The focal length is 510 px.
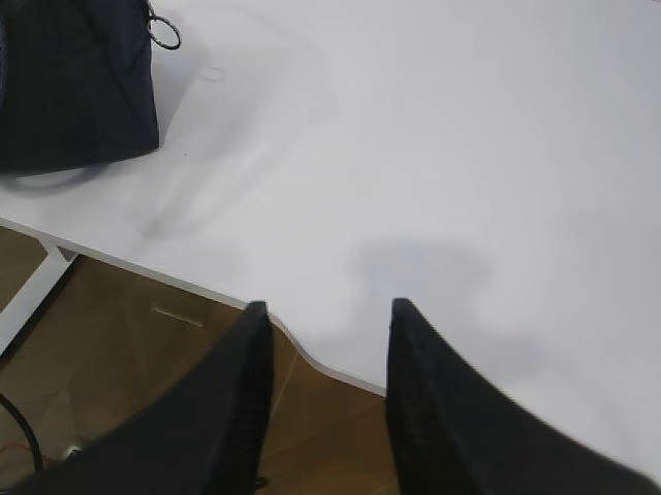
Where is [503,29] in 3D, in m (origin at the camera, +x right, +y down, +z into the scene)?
(0.180, -0.210, 0.538)

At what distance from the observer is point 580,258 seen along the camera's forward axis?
1.221ft

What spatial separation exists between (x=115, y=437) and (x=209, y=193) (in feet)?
1.107

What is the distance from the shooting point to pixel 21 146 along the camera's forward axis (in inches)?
13.18

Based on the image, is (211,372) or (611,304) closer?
(211,372)

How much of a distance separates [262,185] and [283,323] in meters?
0.120

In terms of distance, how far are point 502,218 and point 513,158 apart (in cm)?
6.7

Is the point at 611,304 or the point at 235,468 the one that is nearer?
the point at 235,468

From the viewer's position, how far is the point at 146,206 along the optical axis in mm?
383

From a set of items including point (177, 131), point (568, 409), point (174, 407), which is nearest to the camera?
point (174, 407)

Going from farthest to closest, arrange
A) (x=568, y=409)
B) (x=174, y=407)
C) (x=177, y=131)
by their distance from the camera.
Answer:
(x=177, y=131), (x=568, y=409), (x=174, y=407)

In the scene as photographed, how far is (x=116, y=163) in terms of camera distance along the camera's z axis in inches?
16.03

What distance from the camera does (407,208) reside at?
1.287 ft

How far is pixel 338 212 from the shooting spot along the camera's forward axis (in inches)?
15.26

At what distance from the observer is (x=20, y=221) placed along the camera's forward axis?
14.65 inches

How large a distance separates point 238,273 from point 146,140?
140mm

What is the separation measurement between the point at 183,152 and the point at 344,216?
0.146 metres

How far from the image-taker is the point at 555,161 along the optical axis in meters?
0.428

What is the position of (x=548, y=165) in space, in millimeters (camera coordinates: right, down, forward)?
(181, -53, 426)

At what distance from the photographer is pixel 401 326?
0.102 metres

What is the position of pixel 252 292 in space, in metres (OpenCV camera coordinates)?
(-0.055, 0.043, 0.345)

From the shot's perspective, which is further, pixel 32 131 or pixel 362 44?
pixel 362 44

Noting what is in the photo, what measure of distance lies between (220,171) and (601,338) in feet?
0.985
